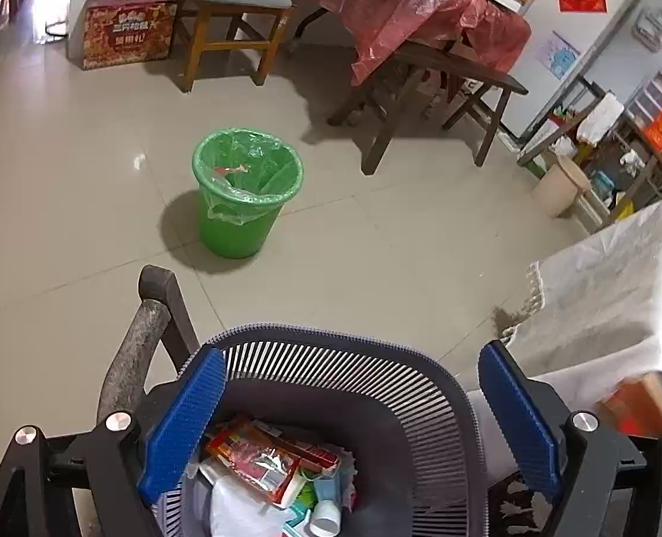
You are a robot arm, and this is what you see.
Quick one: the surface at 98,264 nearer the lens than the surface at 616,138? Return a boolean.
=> true
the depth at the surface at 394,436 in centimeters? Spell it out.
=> thirty-seven centimetres
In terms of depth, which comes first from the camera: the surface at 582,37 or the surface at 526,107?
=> the surface at 582,37
